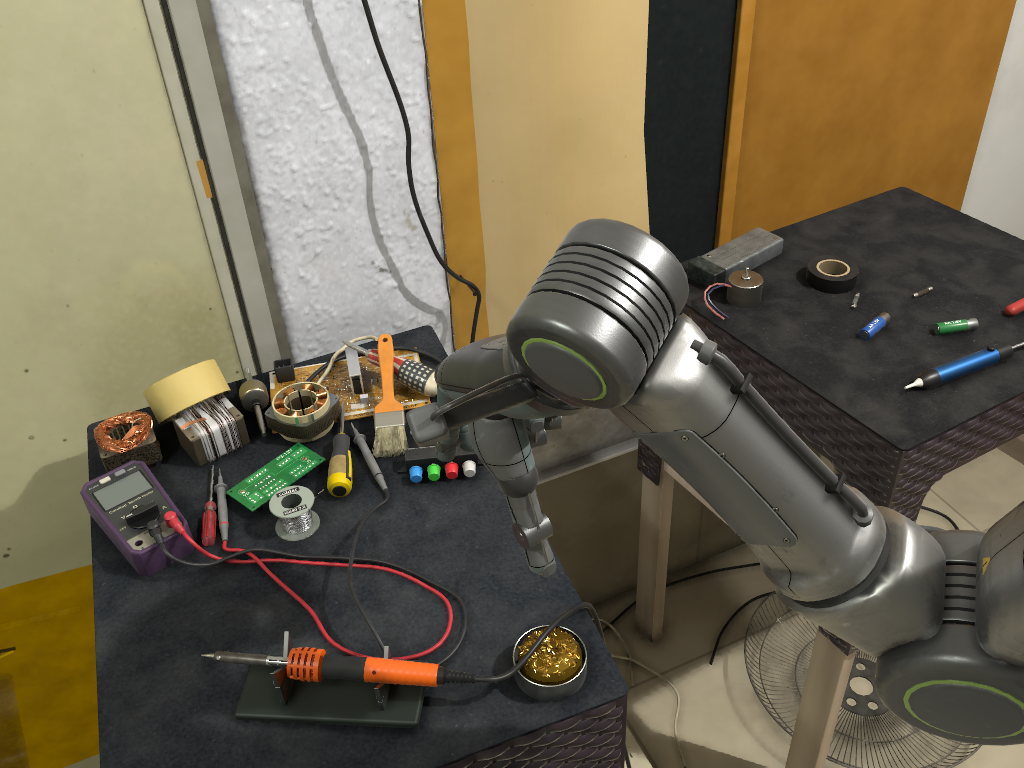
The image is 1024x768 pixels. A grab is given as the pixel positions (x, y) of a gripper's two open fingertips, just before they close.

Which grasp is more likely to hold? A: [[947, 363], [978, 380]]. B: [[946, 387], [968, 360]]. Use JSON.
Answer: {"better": "A", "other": "finger_hits_object"}

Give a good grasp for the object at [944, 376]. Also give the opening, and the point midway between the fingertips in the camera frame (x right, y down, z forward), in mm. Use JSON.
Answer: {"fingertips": [[934, 359], [981, 387]], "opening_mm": 62, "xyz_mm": [493, -11, 1083]}

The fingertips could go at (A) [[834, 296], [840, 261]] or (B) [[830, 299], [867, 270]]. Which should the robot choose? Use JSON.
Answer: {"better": "A", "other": "slips"}

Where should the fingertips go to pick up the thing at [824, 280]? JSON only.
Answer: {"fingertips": [[798, 273], [864, 282]]}

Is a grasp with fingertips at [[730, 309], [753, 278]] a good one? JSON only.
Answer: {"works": true}

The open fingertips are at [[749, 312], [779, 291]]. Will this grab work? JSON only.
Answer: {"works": false, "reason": "slips"}

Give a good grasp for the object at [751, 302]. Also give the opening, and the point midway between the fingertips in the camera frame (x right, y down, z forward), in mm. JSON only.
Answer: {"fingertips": [[718, 292], [768, 296]], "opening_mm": 62, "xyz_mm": [288, -111, 1218]}

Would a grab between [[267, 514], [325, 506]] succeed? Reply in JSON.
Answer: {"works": true}

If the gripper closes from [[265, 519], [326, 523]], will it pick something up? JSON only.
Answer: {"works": true}

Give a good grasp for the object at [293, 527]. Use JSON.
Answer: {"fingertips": [[263, 528], [328, 510]]}

